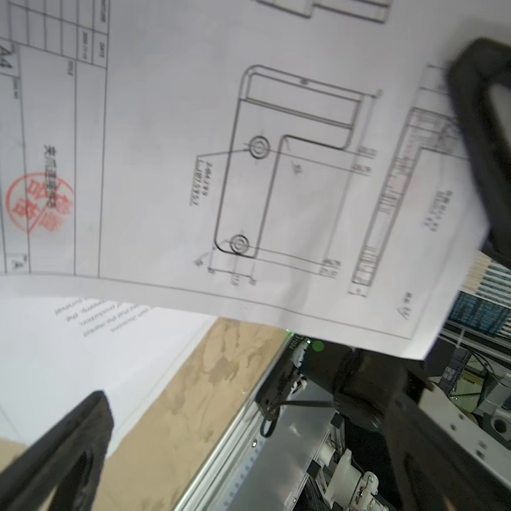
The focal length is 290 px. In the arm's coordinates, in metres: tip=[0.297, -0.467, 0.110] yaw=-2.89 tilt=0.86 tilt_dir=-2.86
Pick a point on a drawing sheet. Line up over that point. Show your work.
Drawing sheet: pixel (211, 156)
Spot straight below the gripper: (113, 298)
Error right in the image ≈ 0.033 m
Error up in the image ≈ 0.069 m
Image right, in the arm's axes = (cos(yaw), sin(yaw)) = (cos(-2.89), sin(-2.89)) = (-0.969, -0.249)
Image up, in the arm's axes = (-sin(yaw), cos(yaw)) = (0.249, -0.969)
Move = error right · image right + error up · image up = 0.033 · (-0.969, -0.249) + 0.069 · (0.249, -0.969) = (-0.015, -0.075) m
Target = tip + move = (0.297, -0.467) + (-0.015, -0.075) = (0.282, -0.542) m
Distance to move = √((-0.015)² + (-0.075)²) = 0.076 m
Lined up already (within 0.02 m)? 0.076 ≥ 0.02, so no
